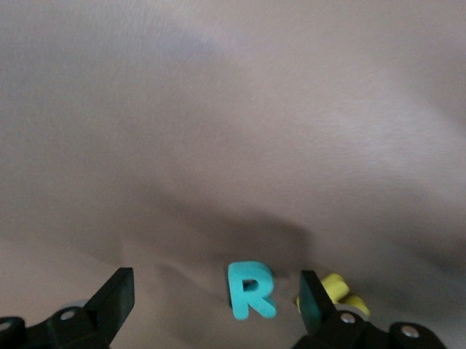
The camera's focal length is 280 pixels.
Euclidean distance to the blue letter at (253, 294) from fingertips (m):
0.02
